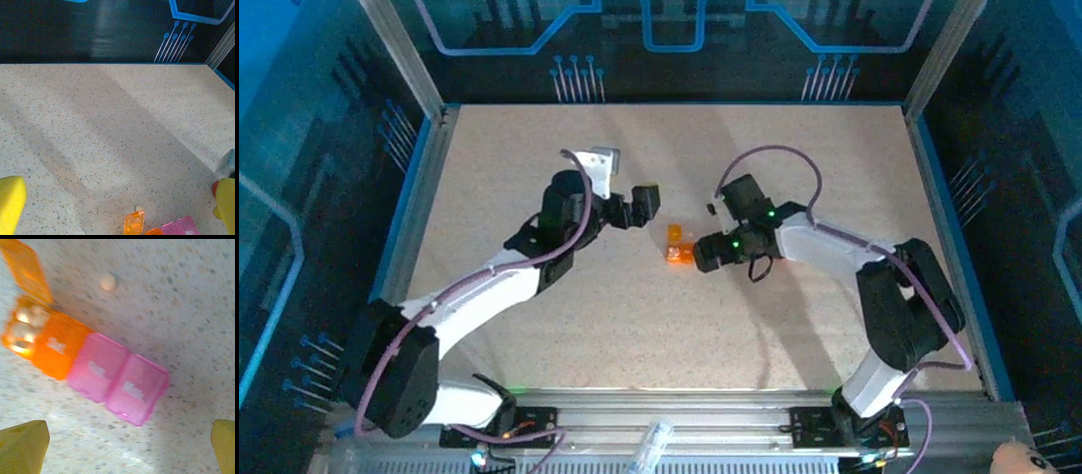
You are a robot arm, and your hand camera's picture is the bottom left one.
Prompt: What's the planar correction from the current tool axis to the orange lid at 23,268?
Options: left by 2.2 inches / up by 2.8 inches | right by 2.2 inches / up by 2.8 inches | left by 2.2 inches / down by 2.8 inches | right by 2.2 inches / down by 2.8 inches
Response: left by 2.2 inches / up by 2.8 inches

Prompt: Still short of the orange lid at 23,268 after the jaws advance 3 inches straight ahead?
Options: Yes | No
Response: No

